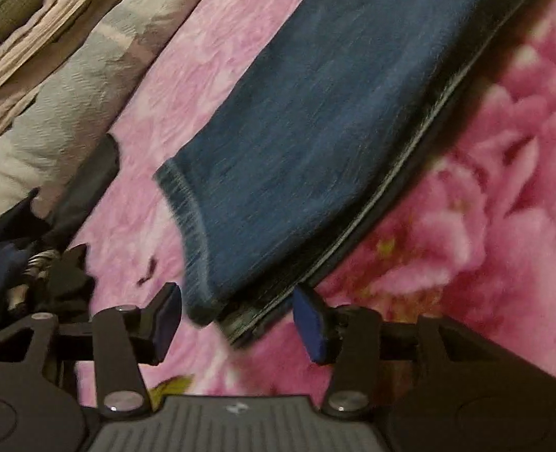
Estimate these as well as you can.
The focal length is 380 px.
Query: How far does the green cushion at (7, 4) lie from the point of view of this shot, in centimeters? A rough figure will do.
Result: Roughly 54cm
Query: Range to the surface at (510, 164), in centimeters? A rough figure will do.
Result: Roughly 12cm
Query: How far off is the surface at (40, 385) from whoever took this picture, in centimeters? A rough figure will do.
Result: Roughly 6cm
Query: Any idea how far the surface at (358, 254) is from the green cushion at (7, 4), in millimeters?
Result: Roughly 851mm
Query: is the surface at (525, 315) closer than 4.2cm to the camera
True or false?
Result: False
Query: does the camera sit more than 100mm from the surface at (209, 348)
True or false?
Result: True
